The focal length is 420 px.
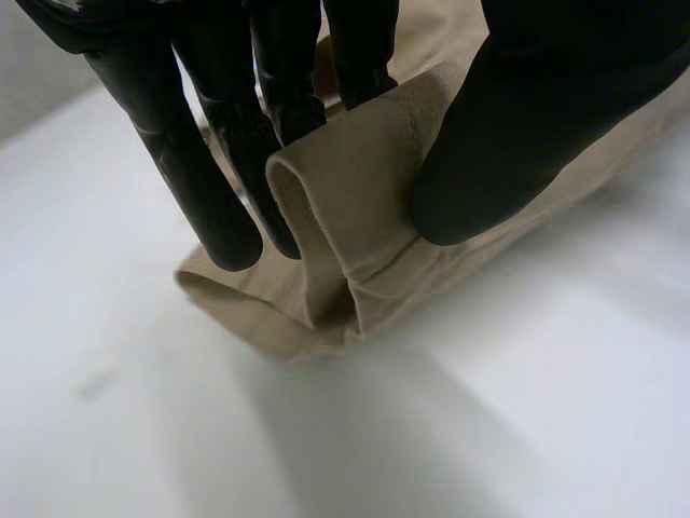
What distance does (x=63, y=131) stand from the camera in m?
0.60

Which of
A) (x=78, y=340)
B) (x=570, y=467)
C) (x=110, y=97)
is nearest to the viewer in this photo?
(x=570, y=467)

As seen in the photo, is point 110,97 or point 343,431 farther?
point 110,97

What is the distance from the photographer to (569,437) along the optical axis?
0.26 meters

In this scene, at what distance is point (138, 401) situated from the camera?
34.1cm

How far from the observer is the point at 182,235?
0.43m

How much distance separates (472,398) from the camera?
287 mm

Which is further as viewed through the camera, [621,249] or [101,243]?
[101,243]

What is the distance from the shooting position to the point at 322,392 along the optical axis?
31.3cm

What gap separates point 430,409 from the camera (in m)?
0.29

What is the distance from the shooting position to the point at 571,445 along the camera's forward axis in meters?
0.26

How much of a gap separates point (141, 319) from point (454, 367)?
0.28 m

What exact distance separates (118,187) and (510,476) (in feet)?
1.62

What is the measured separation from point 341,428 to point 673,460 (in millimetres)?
204

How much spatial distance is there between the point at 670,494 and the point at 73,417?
0.42 m

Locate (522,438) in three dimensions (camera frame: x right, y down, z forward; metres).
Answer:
(0.112, 0.112, 0.268)

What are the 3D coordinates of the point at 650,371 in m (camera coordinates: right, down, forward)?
(0.198, 0.071, 0.273)

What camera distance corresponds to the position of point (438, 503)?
0.849 feet

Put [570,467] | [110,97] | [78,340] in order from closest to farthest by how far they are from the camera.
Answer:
[570,467], [78,340], [110,97]

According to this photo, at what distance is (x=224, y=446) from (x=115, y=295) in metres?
0.20

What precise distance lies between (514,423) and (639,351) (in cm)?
9.8

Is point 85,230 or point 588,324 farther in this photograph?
point 85,230

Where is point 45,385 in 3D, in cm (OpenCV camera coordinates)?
(-26.3, 10.8, 36.8)
